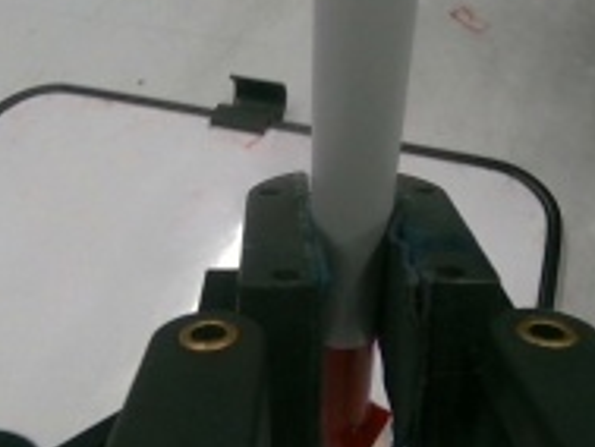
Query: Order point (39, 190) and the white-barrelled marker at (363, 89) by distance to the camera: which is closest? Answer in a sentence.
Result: Of point (39, 190) and the white-barrelled marker at (363, 89), the lower depth value goes to the white-barrelled marker at (363, 89).
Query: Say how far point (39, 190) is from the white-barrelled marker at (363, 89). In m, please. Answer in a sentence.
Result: Going straight from point (39, 190) to the white-barrelled marker at (363, 89) covers 0.135 meters.
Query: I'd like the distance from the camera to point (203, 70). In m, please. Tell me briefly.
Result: Along the camera's viewing axis, point (203, 70) is 0.216 meters out.
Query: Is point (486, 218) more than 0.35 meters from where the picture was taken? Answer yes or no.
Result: no
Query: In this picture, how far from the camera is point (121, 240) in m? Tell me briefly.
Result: Point (121, 240) lies at roughly 0.170 meters from the camera.
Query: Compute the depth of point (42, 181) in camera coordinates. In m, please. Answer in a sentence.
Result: In this image, the depth of point (42, 181) is roughly 0.185 meters.
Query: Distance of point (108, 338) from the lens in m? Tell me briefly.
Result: The photo places point (108, 338) at a depth of 0.151 meters.
